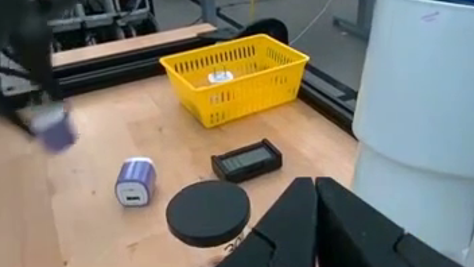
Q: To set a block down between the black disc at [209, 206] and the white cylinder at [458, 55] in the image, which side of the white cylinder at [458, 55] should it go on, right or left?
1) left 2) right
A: 1
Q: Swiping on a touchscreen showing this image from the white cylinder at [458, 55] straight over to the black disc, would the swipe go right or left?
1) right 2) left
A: 2
